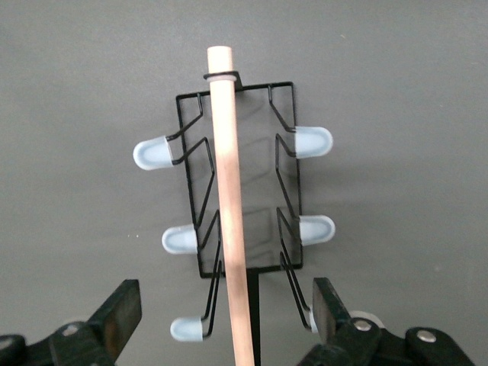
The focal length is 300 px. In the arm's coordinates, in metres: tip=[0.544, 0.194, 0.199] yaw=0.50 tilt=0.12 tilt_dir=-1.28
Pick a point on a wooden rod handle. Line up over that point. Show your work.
Wooden rod handle: at (223, 94)
Spot straight below the gripper: (231, 273)
Offset right in the image ≈ -0.001 m
Offset up in the image ≈ 0.110 m
Image right, in the arm's axes = (cos(yaw), sin(yaw)) = (cos(0.50), sin(0.50)) = (0.878, 0.479)
Image up, in the arm's axes = (-sin(yaw), cos(yaw)) = (-0.479, 0.878)
Move = offset right × image right + offset up × image up = -0.001 × (0.878, 0.479) + 0.110 × (-0.479, 0.878) = (-0.054, 0.096) m
Target = tip + move = (0.544, 0.194) + (-0.054, 0.096) = (0.490, 0.290) m
Length of the move = √((-0.054)² + 0.096²) = 0.110 m
Lined up before moving (within 0.02 m)? 0.110 ≥ 0.02, so no
